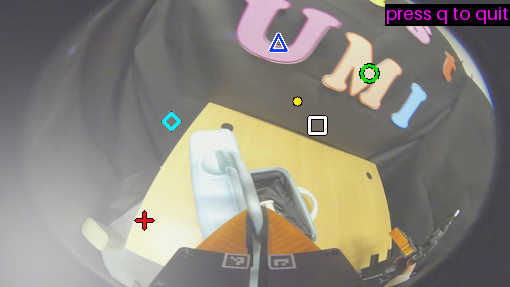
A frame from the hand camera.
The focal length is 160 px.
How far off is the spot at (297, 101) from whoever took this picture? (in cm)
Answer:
64.9
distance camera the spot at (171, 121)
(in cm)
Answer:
84.5
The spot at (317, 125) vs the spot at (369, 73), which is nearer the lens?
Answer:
spot at (369, 73)
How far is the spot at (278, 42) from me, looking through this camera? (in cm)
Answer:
44.8
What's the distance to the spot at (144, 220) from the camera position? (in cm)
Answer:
30.7
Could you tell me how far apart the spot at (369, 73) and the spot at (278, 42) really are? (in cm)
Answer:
37.4
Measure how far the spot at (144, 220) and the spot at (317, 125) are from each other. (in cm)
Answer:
80.8
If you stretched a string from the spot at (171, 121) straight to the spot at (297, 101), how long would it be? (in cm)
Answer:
71.0
